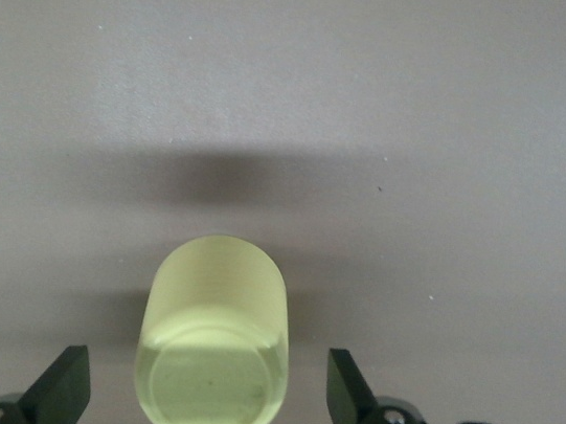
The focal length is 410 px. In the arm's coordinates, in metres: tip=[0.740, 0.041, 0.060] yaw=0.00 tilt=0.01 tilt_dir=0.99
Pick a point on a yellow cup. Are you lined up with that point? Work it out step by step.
Yellow cup: pixel (212, 351)
Where the gripper would land: (212, 358)
Gap right in the picture ≈ 0.002 m
Gap up in the picture ≈ 0.013 m
Picture right, in the arm's axes = (cos(yaw), sin(yaw)) = (cos(0.00), sin(0.00)) = (1.000, 0.000)
Picture up, in the arm's axes = (-sin(yaw), cos(yaw)) = (0.000, 1.000)
Move = gap right * picture right + gap up * picture up = 0.002 * (1.000, 0.000) + 0.013 * (0.000, 1.000) = (0.002, 0.013) m
New position = tip + move = (0.740, 0.041) + (0.002, 0.013) = (0.742, 0.054) m
Distance to move = sqrt(0.002^2 + 0.013^2) = 0.013 m
Lined up (within 0.02 m)? 0.013 < 0.02, so yes
